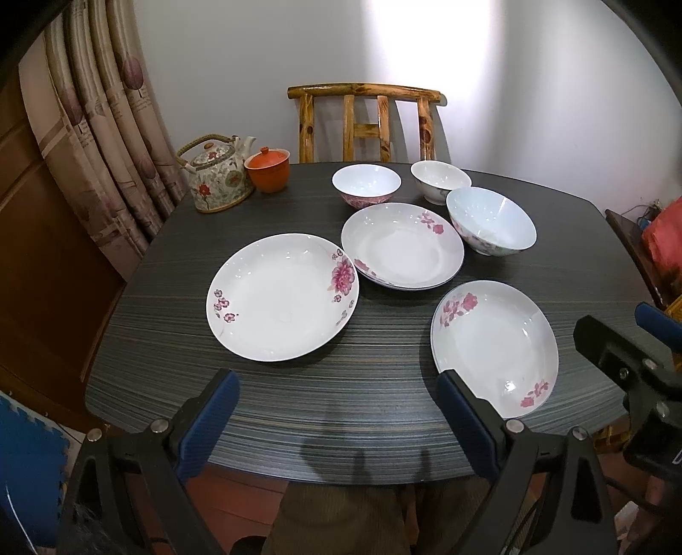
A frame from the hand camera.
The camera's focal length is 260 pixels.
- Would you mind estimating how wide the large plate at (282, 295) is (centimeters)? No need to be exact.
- approx. 18 cm
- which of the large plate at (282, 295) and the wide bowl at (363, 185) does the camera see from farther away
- the wide bowl
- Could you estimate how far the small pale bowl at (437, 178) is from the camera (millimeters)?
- approx. 433 mm
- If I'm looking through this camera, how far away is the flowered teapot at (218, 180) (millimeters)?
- approx. 413 mm
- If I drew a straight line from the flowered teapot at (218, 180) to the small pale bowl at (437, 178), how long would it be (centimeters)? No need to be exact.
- approx. 41 cm
